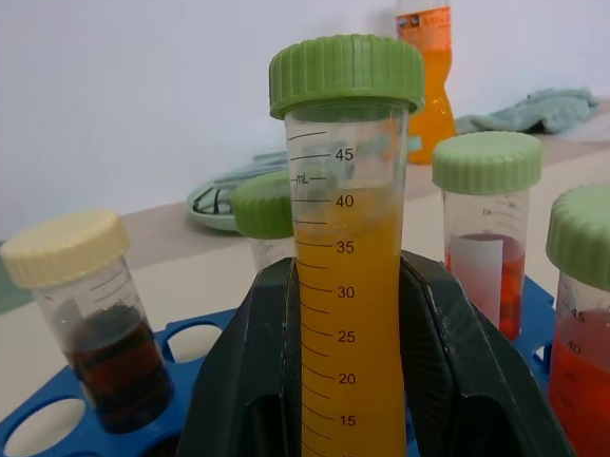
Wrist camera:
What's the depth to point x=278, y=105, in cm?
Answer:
8.5 centimetres
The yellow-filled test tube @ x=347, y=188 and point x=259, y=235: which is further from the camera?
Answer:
point x=259, y=235
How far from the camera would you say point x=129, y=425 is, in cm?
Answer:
14.8 centimetres
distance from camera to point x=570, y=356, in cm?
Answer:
9.8 centimetres
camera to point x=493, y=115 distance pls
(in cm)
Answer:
59.2 centimetres
